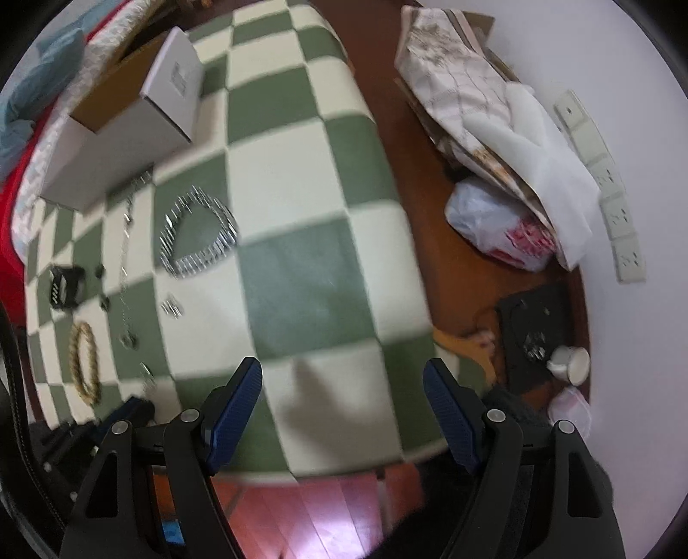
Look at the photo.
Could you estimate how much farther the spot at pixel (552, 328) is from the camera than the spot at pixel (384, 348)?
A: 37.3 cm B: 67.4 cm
A
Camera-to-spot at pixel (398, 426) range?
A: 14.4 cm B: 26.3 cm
A
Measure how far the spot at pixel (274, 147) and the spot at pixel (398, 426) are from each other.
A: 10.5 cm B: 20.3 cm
B
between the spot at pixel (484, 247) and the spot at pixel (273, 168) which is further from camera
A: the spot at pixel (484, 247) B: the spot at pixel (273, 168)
A
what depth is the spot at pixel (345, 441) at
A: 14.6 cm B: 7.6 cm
A
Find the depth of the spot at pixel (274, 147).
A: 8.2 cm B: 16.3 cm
B
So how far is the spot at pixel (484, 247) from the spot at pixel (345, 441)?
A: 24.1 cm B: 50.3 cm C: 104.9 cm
B
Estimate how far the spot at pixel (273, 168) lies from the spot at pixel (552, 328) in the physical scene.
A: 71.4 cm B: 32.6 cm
A
